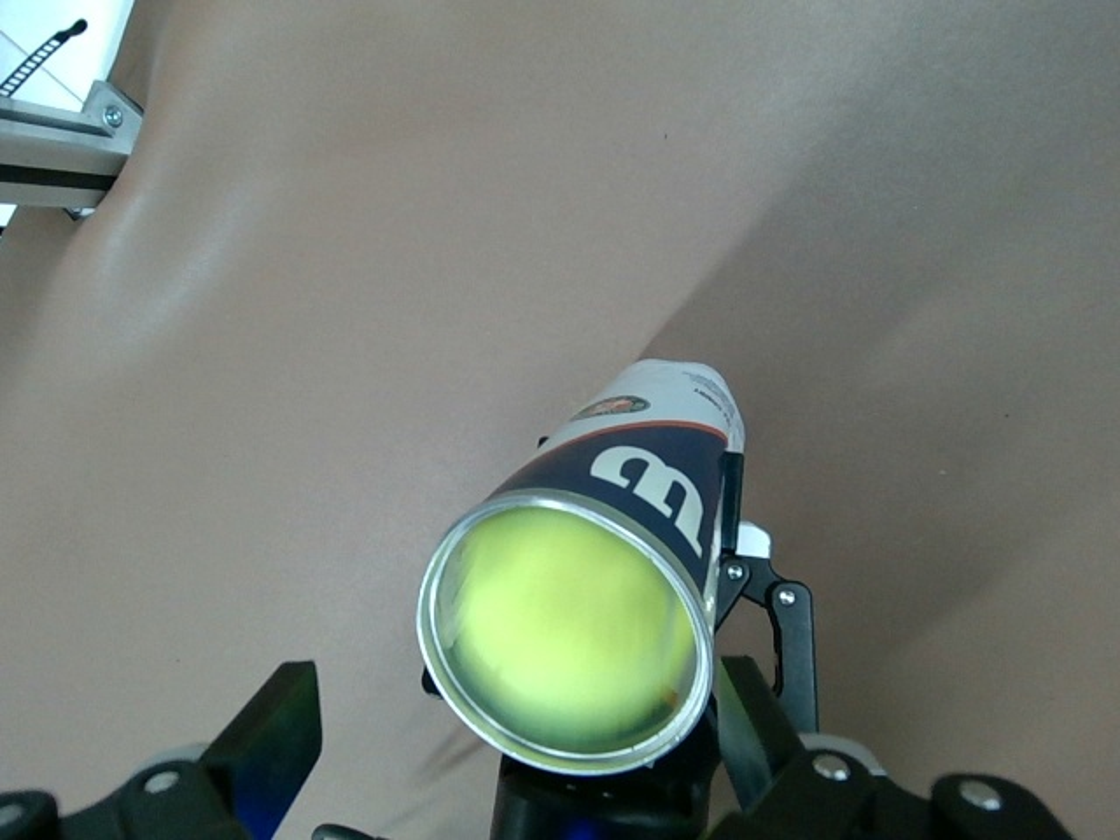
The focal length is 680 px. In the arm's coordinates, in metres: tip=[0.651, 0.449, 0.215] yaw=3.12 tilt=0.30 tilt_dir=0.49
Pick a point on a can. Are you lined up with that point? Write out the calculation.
Can: pixel (566, 616)
Going straight down, the gripper lands at: (519, 669)
Offset right in the image ≈ 0.014 m
Offset up in the image ≈ 0.020 m
Image right, in the arm's axes = (cos(yaw), sin(yaw)) = (cos(3.12), sin(3.12)) = (-1.000, 0.022)
Image up, in the arm's axes = (-sin(yaw), cos(yaw)) = (-0.022, -1.000)
Move = offset right × image right + offset up × image up = 0.014 × (-1.000, 0.022) + 0.020 × (-0.022, -1.000) = (-0.014, -0.020) m
Goal = tip + move = (0.651, 0.449) + (-0.014, -0.020) = (0.637, 0.429) m
Length of the move = √((-0.014)² + (-0.020)²) = 0.024 m
Lined up (within 0.02 m)? 0.024 ≥ 0.02, so no
